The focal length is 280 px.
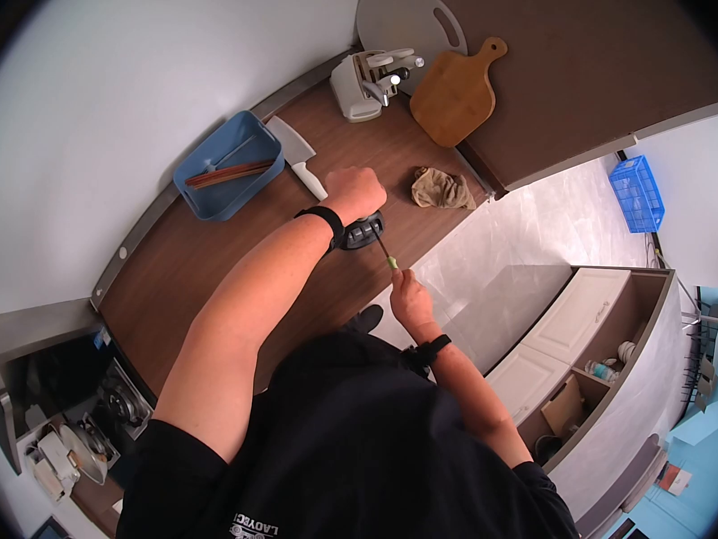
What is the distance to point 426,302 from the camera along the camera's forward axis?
0.51 metres

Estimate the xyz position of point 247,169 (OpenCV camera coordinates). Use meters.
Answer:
(-0.267, -0.241, 0.594)

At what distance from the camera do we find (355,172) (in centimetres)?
42.8

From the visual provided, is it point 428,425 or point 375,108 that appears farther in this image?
point 375,108

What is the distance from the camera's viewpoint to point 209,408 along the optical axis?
17.5 centimetres

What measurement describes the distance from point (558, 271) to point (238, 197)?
1878 millimetres

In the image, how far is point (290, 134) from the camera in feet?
2.02

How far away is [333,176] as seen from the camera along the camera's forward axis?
0.43 meters

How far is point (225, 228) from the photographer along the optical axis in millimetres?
608

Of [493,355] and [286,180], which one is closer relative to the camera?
[286,180]

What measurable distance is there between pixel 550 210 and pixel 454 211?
1.35m

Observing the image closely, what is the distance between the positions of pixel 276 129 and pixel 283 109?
0.07m

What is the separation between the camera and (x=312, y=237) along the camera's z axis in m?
0.33

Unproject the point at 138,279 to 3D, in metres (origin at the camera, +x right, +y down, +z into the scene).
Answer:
(-0.611, 0.018, 0.585)

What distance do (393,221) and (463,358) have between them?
1.149ft

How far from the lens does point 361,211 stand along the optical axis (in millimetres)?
401

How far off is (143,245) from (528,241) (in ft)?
6.17

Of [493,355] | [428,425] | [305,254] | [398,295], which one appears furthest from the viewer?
[493,355]

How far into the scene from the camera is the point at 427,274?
1.42 metres

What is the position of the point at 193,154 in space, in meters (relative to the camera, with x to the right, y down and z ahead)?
(-0.385, -0.274, 0.523)

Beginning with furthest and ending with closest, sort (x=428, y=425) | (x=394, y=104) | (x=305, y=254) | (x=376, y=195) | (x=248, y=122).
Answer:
(x=394, y=104) → (x=248, y=122) → (x=376, y=195) → (x=305, y=254) → (x=428, y=425)

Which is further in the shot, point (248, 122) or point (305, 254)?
point (248, 122)

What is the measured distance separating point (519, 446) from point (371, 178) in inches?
18.54
